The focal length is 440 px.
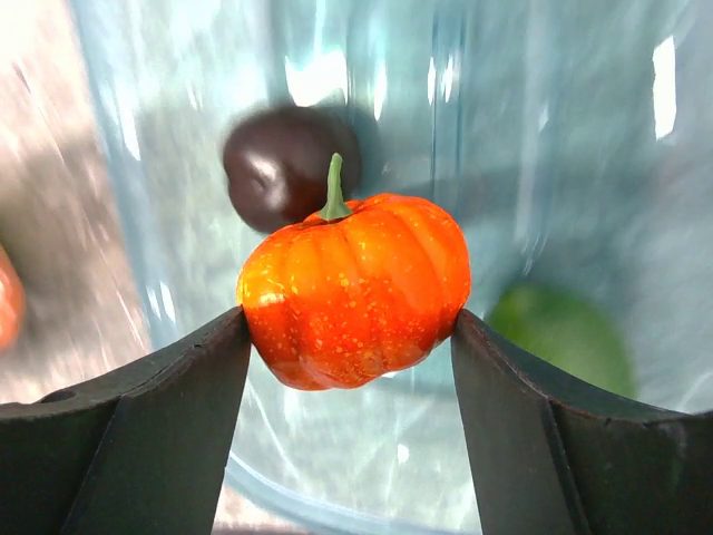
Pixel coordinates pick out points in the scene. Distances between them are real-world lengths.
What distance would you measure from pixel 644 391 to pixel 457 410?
100mm

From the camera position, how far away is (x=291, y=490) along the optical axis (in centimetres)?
32.4

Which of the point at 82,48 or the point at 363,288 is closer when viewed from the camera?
the point at 363,288

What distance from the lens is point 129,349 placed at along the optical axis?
31.9cm

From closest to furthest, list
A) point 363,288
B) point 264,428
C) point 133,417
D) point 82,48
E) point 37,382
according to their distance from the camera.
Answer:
point 133,417
point 363,288
point 82,48
point 264,428
point 37,382

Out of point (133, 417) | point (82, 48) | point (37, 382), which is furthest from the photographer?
point (37, 382)

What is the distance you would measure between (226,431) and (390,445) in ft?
0.611

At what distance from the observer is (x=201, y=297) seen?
285 millimetres

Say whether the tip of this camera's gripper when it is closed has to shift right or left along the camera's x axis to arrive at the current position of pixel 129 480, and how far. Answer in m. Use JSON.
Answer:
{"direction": "left", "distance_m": 0.034}

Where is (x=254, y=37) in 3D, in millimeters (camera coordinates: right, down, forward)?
(-56, -116, 221)

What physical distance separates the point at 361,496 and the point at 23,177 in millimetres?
318

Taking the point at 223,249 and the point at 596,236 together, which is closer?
the point at 596,236

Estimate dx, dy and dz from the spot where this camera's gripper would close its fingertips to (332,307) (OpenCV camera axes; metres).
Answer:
(-0.003, -0.007, -0.032)

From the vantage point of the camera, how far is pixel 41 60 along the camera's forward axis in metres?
0.257

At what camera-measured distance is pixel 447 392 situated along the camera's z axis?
0.260 m

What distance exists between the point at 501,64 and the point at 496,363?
15.3 centimetres

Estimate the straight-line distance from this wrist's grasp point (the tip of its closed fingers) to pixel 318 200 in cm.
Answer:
5.8

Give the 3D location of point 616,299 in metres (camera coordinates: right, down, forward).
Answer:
(0.126, 0.017, 0.217)

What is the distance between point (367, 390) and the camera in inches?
10.84

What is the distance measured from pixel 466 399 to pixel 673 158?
15.2 cm

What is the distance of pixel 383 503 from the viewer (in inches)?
11.97

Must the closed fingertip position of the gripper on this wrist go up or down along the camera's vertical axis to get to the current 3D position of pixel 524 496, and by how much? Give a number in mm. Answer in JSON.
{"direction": "down", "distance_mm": 25}

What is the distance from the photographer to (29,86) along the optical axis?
0.266 metres

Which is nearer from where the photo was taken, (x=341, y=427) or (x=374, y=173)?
(x=374, y=173)

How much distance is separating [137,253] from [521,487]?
278mm

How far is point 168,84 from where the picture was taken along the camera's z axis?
241 millimetres

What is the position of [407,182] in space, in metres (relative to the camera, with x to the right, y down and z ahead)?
(0.022, -0.042, 0.225)
